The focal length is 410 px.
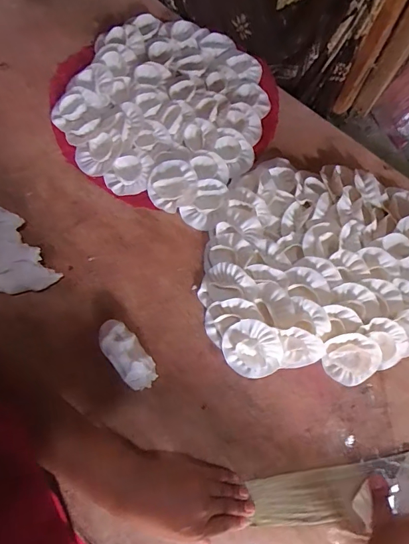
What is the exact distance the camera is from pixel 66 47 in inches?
25.12

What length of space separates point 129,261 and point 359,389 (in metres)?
0.345

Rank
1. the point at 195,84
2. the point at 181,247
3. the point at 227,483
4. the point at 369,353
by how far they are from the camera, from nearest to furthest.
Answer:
the point at 227,483 → the point at 369,353 → the point at 181,247 → the point at 195,84

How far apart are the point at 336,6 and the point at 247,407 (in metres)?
0.531

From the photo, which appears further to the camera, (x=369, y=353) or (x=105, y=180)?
(x=105, y=180)

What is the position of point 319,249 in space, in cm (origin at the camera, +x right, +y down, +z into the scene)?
(15.2, -3.0, 54.2)

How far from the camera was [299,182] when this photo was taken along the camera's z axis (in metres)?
0.580

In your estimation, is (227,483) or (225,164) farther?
(225,164)

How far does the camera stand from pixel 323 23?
560 millimetres

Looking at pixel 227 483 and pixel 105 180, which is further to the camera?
pixel 105 180

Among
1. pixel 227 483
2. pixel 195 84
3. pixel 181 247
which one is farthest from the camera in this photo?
pixel 195 84

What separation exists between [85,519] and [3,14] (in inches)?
28.70

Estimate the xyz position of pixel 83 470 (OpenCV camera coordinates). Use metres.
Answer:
(-0.121, 0.199, 0.408)

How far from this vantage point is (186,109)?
616 mm

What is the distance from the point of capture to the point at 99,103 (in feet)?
1.999

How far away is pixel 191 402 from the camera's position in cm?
51.1

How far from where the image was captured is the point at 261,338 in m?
0.505

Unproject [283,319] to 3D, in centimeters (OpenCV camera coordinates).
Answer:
(10.0, 6.0, 51.5)

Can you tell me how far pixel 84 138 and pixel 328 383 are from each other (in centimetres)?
47.8

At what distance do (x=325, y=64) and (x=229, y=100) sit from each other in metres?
0.146

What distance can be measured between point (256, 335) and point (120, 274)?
0.199 metres

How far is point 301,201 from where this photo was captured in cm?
57.4

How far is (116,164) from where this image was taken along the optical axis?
0.585 m
